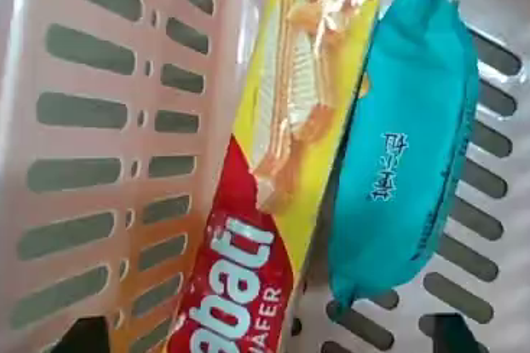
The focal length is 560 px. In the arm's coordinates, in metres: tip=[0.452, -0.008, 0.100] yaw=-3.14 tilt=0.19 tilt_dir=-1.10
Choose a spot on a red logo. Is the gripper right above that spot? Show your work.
Red logo: at (230, 317)
Where the gripper would land: (277, 318)
Error right in the image ≈ -0.013 m
Error up in the image ≈ 0.000 m
Image right, in the arm's axes = (cos(yaw), sin(yaw)) = (cos(-3.14), sin(-3.14)) = (-1.000, -0.002)
Image up, in the arm's axes = (-sin(yaw), cos(yaw)) = (0.002, -1.000)
Move = error right × image right + error up × image up = -0.013 × (-1.000, -0.002) + 0.000 × (0.002, -1.000) = (0.013, 0.000) m
New position = tip + move = (0.452, -0.008) + (0.013, 0.000) = (0.465, -0.008) m
Distance to move = √(0.013² + 0.000²) = 0.013 m
Lined up (within 0.02 m)? 0.013 < 0.02, so yes
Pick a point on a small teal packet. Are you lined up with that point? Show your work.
Small teal packet: at (405, 156)
Where the gripper would land: (277, 318)
Error right in the image ≈ 0.040 m
Error up in the image ≈ 0.045 m
Image right, in the arm's axes = (cos(yaw), sin(yaw)) = (cos(-3.14), sin(-3.14)) = (-1.000, -0.002)
Image up, in the arm's axes = (-sin(yaw), cos(yaw)) = (0.002, -1.000)
Move = error right × image right + error up × image up = 0.040 × (-1.000, -0.002) + 0.045 × (0.002, -1.000) = (-0.040, -0.045) m
New position = tip + move = (0.452, -0.008) + (-0.040, -0.045) = (0.412, -0.053) m
Distance to move = √((-0.040)² + (-0.045)²) = 0.060 m
Lined up (within 0.02 m)? 0.060 ≥ 0.02, so no
